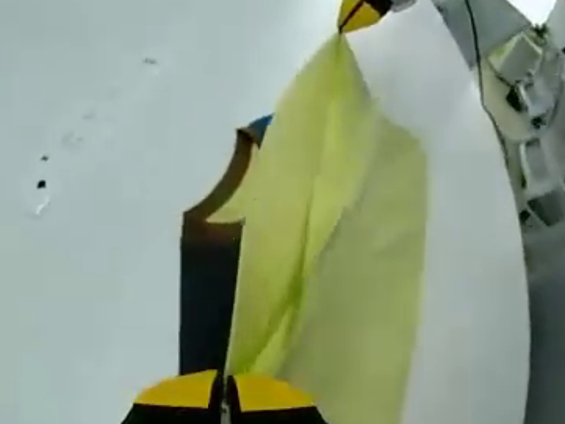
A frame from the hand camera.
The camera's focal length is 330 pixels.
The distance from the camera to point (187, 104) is 13.9 in.
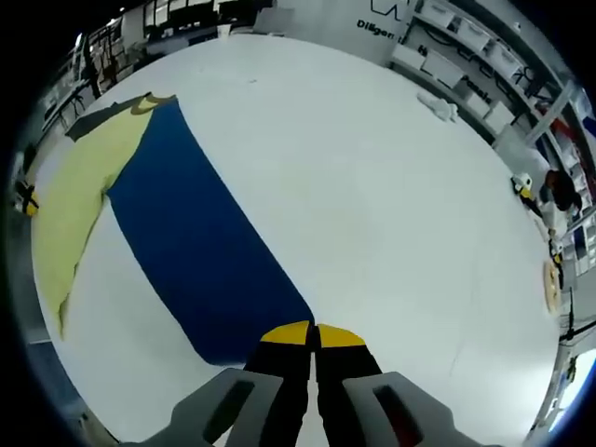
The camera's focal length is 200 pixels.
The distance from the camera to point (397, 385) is 1.8 in.
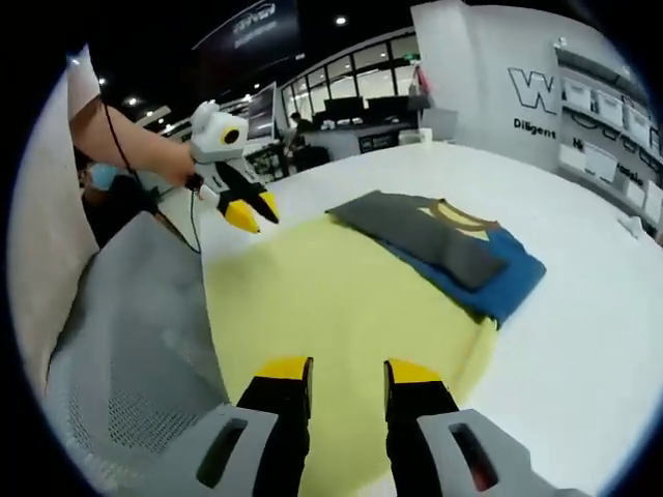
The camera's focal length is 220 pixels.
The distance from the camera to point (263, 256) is 13.2 in.
